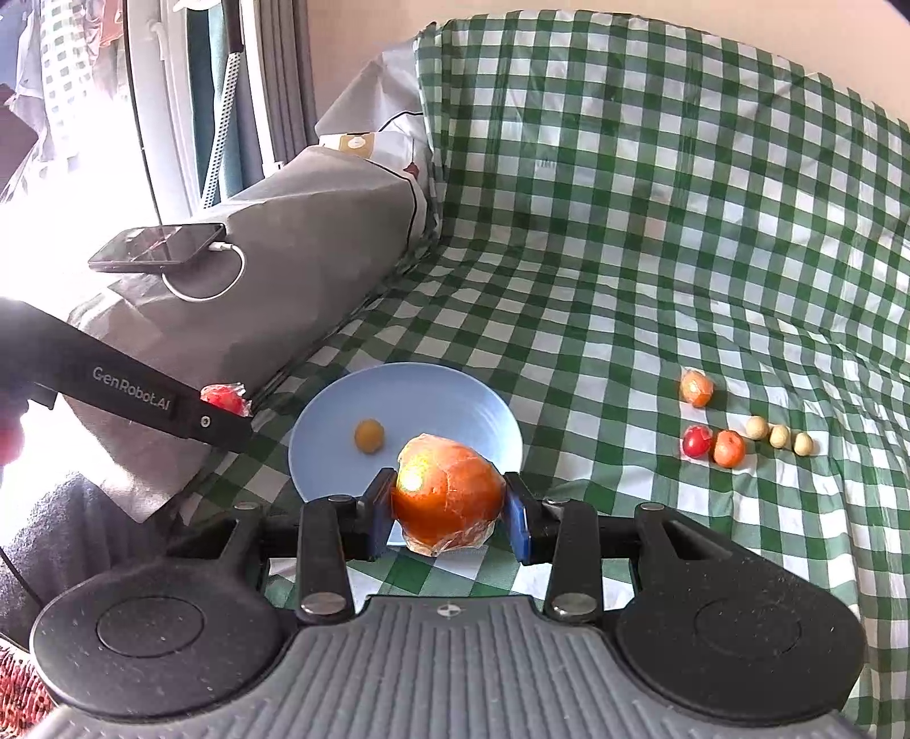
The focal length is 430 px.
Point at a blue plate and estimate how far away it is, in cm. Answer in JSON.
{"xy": [415, 398], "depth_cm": 40.8}
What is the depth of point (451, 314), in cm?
52.8
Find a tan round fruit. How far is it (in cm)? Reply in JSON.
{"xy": [368, 435], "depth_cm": 36.0}
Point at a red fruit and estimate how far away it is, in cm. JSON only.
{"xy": [697, 440], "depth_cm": 35.4}
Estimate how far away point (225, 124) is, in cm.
60.9
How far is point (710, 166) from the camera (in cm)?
48.4
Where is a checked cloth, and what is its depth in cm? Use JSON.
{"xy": [655, 198], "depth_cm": 54.6}
